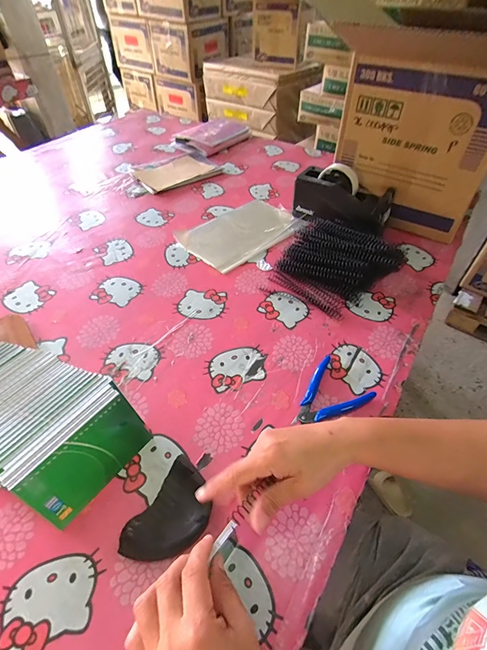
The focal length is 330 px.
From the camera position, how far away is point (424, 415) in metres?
1.383

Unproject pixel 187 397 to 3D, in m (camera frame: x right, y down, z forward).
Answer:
(-0.077, 0.101, 0.465)

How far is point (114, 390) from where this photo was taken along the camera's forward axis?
39.3cm

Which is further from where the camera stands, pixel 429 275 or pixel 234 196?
pixel 234 196

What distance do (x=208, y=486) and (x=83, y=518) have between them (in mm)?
167

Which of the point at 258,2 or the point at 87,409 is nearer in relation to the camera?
the point at 87,409

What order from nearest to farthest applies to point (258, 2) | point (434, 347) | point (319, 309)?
point (319, 309), point (434, 347), point (258, 2)

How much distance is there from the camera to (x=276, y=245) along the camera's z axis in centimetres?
68.4

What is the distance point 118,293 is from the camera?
60.1 cm

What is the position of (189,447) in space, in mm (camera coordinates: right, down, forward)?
(-68, 153, 419)

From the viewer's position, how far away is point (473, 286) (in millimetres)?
1609

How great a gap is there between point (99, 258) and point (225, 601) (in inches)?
23.85

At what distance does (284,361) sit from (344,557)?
0.268 meters

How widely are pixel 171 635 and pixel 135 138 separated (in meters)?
1.247

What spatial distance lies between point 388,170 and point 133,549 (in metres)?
0.739

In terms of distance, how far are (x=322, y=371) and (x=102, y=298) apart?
0.398 metres

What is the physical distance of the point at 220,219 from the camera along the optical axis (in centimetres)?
75.9

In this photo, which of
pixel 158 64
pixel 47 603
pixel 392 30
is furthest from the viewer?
pixel 158 64

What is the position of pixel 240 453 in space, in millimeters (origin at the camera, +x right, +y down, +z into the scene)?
(-3, 160, 415)

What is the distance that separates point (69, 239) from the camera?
711mm

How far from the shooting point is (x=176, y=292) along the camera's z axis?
60.4 centimetres

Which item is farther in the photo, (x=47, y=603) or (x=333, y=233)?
(x=333, y=233)

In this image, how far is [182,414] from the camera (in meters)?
0.449
